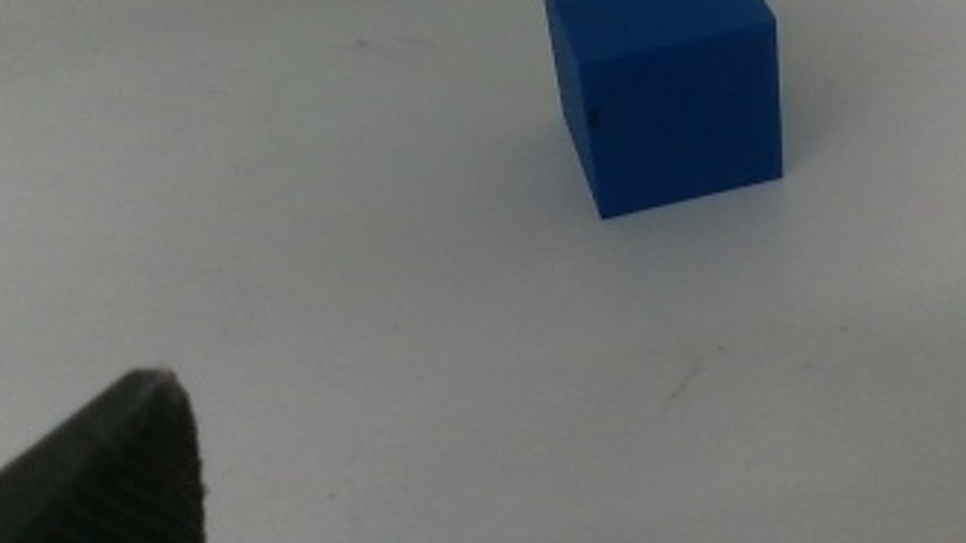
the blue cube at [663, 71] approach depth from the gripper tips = 21 centimetres
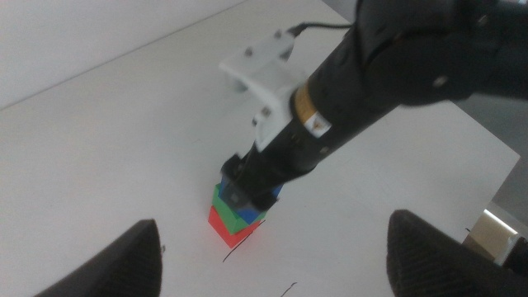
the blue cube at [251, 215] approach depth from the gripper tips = 27 centimetres
